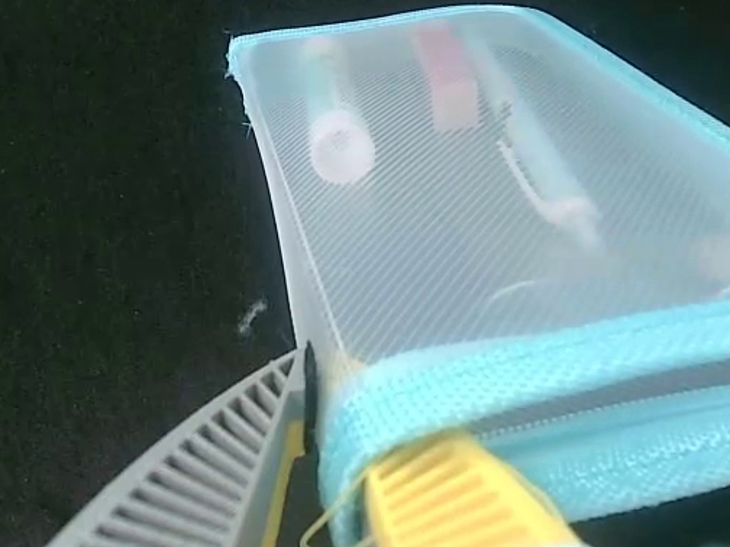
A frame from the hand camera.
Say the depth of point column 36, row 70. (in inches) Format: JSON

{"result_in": 11}

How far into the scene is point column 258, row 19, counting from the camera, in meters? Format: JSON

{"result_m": 0.29}

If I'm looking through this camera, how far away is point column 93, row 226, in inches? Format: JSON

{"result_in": 11}

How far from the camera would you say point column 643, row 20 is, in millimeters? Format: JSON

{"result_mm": 284}

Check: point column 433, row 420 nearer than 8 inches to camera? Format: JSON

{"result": true}

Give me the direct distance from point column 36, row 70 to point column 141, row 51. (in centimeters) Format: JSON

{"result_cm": 4}

